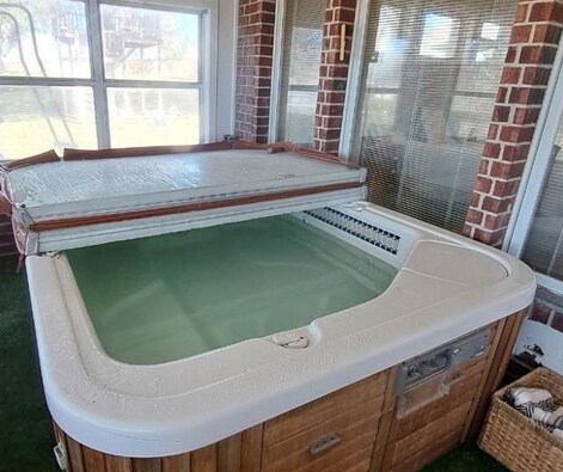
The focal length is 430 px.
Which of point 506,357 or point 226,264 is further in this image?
point 226,264

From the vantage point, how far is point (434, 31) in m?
2.11

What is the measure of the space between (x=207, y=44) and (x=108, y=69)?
0.79 meters

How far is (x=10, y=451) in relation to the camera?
150 centimetres

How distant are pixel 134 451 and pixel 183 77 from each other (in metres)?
3.12

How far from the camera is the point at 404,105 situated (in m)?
2.29

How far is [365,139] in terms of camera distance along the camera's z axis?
2551mm

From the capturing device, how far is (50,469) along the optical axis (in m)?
1.45

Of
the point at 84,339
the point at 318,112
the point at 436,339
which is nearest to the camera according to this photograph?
the point at 84,339

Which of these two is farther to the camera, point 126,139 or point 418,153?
point 126,139

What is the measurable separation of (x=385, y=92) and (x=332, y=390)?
185 centimetres

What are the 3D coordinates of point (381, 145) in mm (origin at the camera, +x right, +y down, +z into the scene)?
(554, -505, 2444)

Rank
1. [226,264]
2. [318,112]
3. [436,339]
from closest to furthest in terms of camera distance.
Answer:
[436,339] → [226,264] → [318,112]

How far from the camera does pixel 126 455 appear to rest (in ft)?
2.52

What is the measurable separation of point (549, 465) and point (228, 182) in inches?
59.1

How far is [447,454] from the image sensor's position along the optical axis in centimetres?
168

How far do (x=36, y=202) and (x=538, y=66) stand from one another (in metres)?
1.81

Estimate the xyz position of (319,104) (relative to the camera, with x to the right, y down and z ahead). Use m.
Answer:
(0.23, -0.80, 2.63)

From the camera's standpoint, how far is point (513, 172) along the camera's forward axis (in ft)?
5.82

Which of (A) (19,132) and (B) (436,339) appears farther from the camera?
(A) (19,132)

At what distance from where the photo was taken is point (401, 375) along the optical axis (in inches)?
46.3

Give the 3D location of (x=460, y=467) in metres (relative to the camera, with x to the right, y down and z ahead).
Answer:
(0.67, 0.87, 1.63)

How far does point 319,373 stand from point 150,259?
1219 millimetres
